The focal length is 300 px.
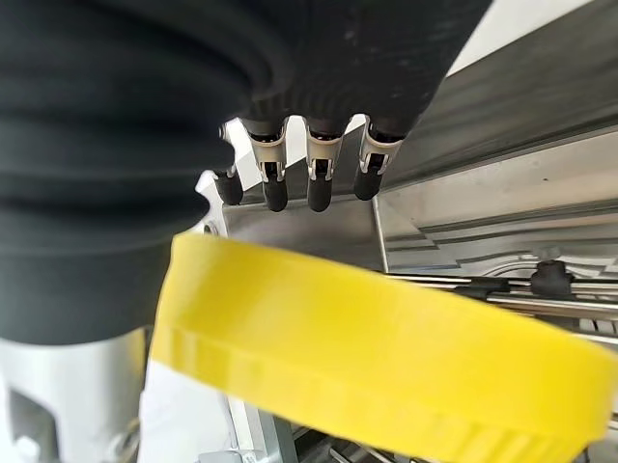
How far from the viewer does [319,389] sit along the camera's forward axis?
91mm

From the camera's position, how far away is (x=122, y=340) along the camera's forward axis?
0.219ft

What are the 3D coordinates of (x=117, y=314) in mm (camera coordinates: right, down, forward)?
(-37, 14, 63)

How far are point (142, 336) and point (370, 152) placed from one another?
0.107m

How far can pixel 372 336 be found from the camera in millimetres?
90

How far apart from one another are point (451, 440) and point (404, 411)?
0.59 inches

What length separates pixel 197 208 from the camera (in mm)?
68

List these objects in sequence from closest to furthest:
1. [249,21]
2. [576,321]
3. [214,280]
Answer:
[249,21] < [214,280] < [576,321]

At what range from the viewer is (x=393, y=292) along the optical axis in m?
0.091

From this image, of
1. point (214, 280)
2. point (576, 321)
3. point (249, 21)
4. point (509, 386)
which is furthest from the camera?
point (576, 321)

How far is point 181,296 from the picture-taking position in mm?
110

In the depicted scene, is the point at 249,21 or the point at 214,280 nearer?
the point at 249,21

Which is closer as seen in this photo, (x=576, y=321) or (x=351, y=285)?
(x=351, y=285)

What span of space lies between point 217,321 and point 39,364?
49 millimetres

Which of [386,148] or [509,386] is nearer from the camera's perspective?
[509,386]

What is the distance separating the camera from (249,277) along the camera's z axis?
0.101 metres

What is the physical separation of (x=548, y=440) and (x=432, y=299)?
54 mm

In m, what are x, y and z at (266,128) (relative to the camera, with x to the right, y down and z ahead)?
(-0.010, -0.042, 0.107)

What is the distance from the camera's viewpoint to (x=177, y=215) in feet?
0.206

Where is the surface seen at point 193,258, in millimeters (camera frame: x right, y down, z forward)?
(-37, 4, 110)

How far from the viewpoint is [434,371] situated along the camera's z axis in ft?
0.280

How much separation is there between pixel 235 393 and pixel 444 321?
68mm

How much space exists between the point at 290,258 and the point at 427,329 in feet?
0.150
